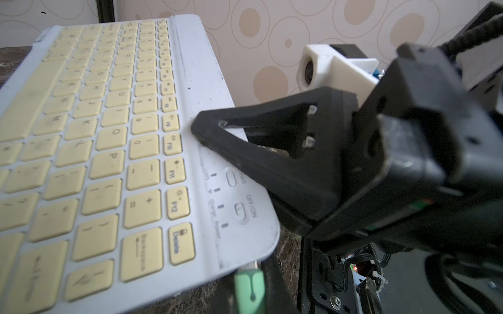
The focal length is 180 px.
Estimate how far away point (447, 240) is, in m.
0.074
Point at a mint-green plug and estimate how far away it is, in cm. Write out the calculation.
Position in the image: (249, 286)
Edges: (234, 289), (265, 287)
Span in the image = sqrt((265 - 234)**2 + (289 - 287)**2) = 31 px
True span ~ 1.1 cm
Distance = focal length * true span / span in the image = 180 * 1.1 / 31 = 6.4 cm
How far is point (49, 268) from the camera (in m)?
0.068
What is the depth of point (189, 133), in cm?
10.6
